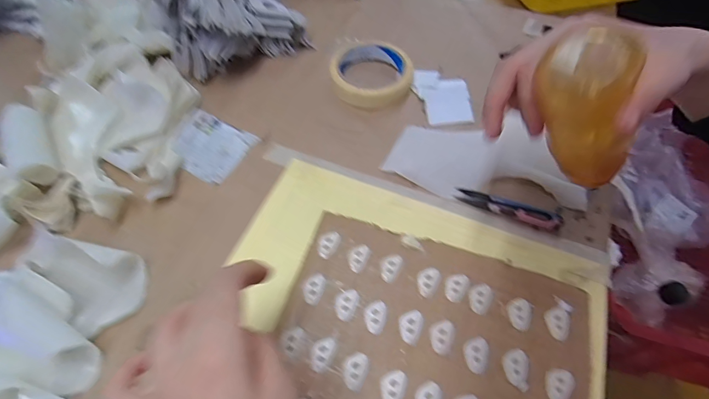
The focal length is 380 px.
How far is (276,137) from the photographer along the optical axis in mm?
409

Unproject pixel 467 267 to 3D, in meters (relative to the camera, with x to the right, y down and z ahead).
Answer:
(0.099, 0.060, 0.332)

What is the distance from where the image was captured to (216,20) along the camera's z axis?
38.6 cm

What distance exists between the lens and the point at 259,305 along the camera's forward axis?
0.309 metres

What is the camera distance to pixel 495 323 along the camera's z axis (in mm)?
306

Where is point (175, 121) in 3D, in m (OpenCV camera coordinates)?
(-0.196, -0.085, 0.412)

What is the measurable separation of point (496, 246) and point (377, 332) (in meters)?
0.135

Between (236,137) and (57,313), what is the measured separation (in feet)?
0.721

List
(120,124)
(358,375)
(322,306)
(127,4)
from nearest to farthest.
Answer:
(358,375), (322,306), (120,124), (127,4)

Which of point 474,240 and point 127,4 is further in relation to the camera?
point 127,4

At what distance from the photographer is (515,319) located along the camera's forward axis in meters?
0.307

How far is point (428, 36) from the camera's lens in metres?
0.551

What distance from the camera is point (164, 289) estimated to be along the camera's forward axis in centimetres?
32.1

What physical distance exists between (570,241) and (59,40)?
0.593 m

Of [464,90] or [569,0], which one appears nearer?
[464,90]

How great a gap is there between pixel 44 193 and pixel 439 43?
0.508 m

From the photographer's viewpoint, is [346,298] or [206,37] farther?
[206,37]

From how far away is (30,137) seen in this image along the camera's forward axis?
0.373 meters

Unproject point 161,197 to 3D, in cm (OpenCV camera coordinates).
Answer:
(-17.9, -0.2, 35.1)

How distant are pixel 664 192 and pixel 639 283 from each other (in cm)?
22.6

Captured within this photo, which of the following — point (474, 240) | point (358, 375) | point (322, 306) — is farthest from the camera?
point (474, 240)

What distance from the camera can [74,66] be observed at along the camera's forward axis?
1.427ft

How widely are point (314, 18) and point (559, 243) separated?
446 mm
